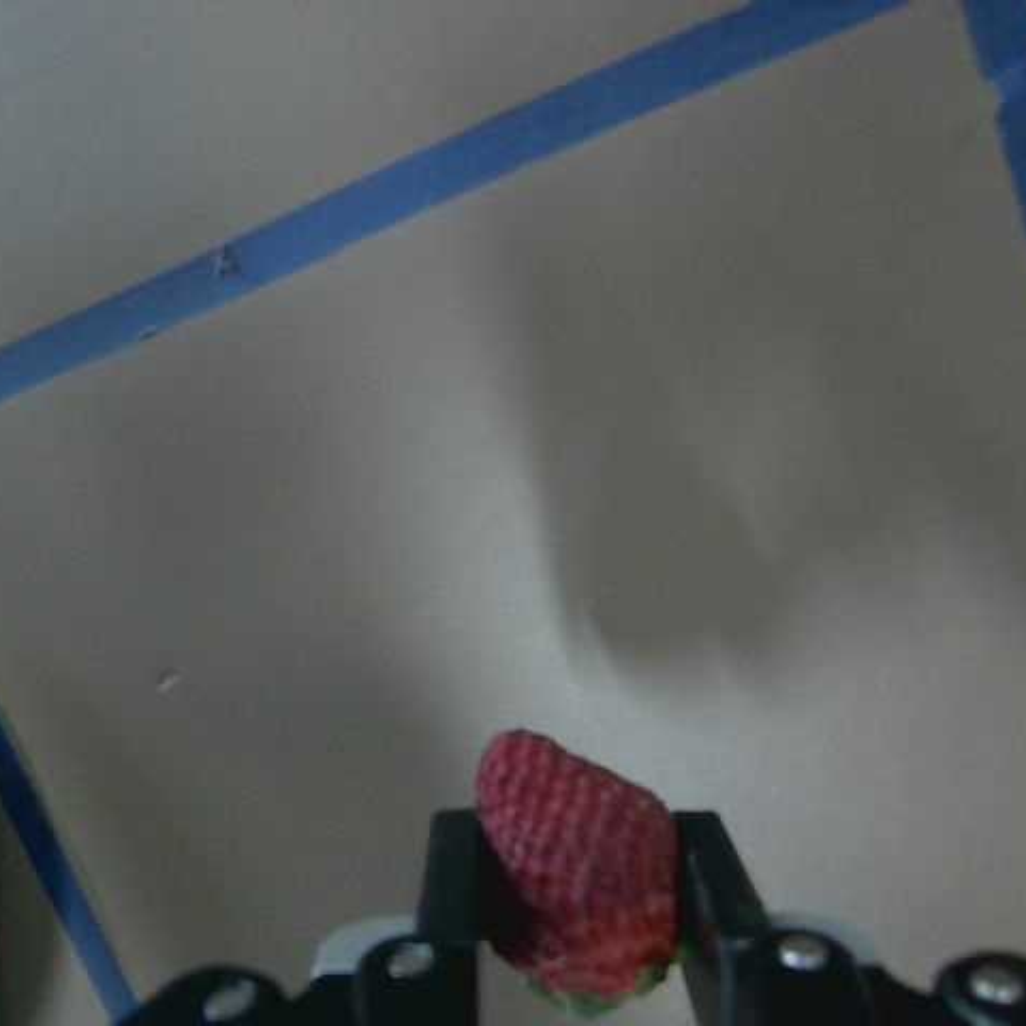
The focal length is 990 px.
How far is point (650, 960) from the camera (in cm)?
13.6
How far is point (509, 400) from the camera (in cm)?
18.5
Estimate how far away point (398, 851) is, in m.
0.21
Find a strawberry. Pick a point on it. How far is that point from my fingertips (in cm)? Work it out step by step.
Where the fingertips would meet: at (576, 873), depth ≈ 16.0 cm
Strawberry: at (580, 838), depth ≈ 14.0 cm
Forward = object depth − fingertip depth = 14.0 − 16.0 = -2.0 cm
Right of the fingertips ≈ -0.1 cm
Down from the fingertips ≈ -1.2 cm
Total distance = √(forward² + right² + down²) = √((-2.0)² + (-0.1)² + (-1.2)²) = 2.3 cm
